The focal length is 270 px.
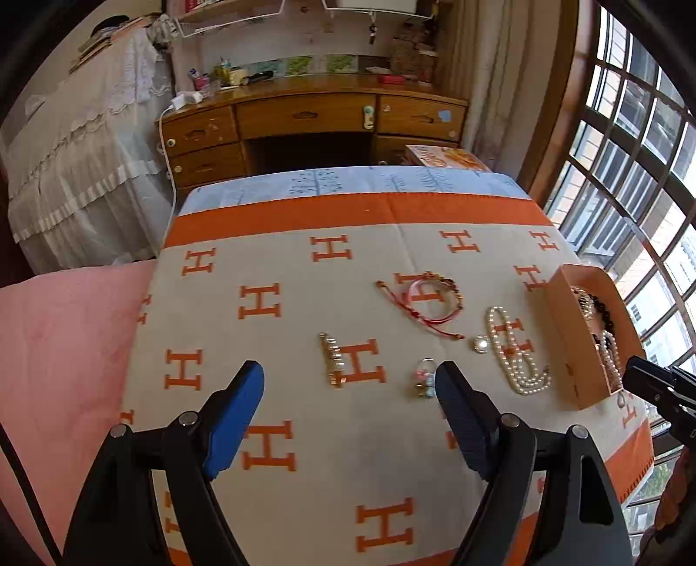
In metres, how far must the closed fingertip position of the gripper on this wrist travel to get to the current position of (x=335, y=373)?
0.107

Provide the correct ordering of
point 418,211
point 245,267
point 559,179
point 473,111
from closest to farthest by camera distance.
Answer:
point 245,267 → point 418,211 → point 559,179 → point 473,111

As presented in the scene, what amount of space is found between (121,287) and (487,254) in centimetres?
70.5

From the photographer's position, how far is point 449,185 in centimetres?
42.7

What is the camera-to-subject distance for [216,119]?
72.2 centimetres

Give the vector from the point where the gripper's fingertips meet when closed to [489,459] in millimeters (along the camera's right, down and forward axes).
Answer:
(42, 13, -71)

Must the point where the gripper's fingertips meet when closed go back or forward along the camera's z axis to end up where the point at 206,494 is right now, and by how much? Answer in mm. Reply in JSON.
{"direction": "back", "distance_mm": 86}

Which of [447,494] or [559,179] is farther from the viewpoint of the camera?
[559,179]

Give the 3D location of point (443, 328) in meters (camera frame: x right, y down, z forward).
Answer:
(0.099, 0.033, 0.259)

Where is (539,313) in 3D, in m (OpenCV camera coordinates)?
(0.238, 0.022, 0.268)

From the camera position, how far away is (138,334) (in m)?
0.245

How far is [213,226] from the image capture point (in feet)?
1.153

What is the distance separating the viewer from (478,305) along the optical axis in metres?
0.275

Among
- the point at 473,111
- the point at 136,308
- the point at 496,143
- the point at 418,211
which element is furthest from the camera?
the point at 496,143

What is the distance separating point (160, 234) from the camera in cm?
98.3

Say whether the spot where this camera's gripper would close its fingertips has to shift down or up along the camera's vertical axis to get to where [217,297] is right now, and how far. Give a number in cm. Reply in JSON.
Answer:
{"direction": "up", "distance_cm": 3.3}

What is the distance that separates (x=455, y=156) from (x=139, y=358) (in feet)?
3.037

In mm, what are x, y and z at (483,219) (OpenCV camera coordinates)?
(215, -120, 369)

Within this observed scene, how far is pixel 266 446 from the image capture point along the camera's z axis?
0.191m

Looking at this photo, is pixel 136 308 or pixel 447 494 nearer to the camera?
pixel 447 494

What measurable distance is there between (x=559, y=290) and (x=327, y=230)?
31.1cm

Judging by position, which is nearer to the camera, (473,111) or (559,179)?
(559,179)

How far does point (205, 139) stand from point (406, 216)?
2.881ft

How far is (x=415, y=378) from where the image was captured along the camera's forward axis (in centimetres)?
22.9

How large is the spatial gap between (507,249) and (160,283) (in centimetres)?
47.9

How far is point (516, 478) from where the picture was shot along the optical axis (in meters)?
0.047

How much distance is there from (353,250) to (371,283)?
5.5cm
